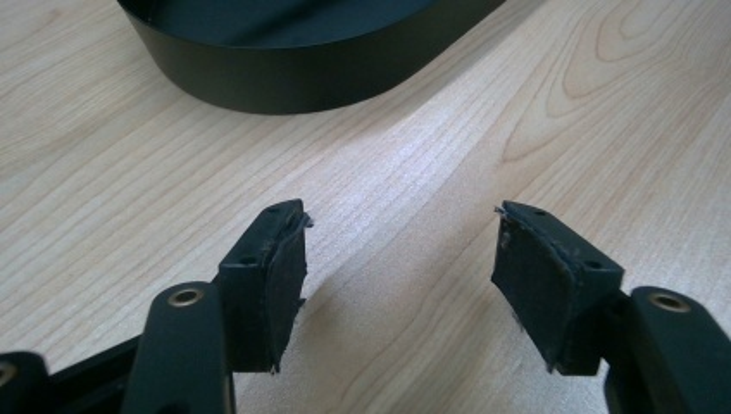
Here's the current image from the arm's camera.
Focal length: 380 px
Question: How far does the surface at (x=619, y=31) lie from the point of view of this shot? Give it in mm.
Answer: Close to 172 mm.

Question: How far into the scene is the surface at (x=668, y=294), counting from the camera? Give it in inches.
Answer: The surface at (x=668, y=294) sits about 2.4 in away.

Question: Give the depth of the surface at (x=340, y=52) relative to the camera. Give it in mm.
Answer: 130 mm, roughly.

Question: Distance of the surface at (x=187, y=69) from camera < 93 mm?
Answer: No.

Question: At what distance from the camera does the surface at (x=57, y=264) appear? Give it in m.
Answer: Around 0.121 m.

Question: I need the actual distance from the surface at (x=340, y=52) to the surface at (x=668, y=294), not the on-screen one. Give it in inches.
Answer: The distance is about 4.5 in.

